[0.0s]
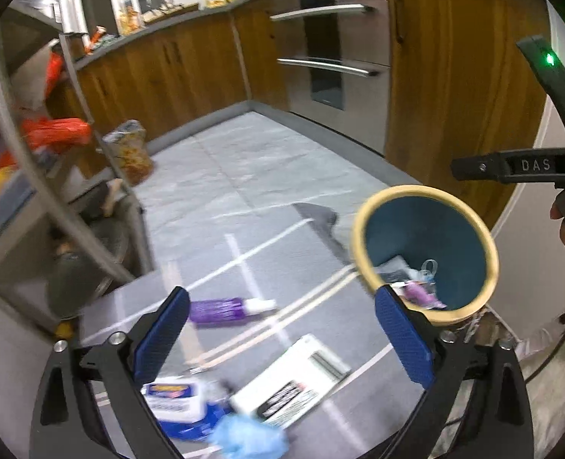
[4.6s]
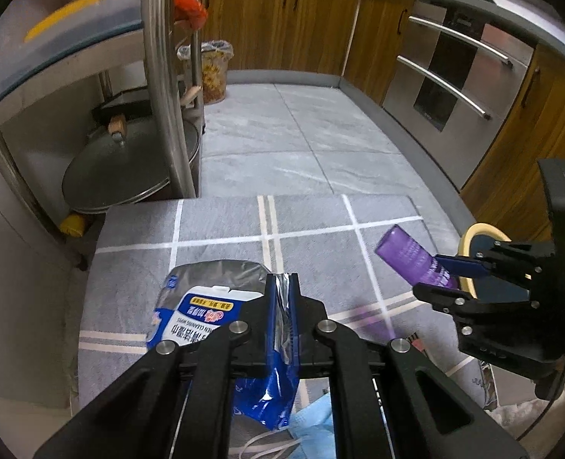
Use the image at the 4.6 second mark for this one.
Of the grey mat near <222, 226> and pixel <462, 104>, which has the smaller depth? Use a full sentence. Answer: Comparing the grey mat near <222, 226> and pixel <462, 104>, the smaller distance from the camera belongs to the grey mat near <222, 226>.
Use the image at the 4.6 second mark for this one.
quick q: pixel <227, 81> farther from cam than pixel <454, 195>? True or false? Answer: true
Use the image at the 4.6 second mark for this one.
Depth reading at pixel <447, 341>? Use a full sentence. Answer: The range from the camera to pixel <447, 341> is 224 mm.
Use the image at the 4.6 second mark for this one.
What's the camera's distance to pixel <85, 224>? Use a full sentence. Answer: Pixel <85, 224> appears at a camera distance of 283 mm.
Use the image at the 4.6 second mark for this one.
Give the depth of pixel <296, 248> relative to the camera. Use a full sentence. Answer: Along the camera's viewing axis, pixel <296, 248> is 291 mm out.
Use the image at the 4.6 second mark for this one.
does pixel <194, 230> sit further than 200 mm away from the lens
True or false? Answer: true
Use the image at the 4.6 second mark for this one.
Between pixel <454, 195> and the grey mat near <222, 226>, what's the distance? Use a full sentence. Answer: The estimated distance from the grey mat near <222, 226> to pixel <454, 195> is 790 mm.
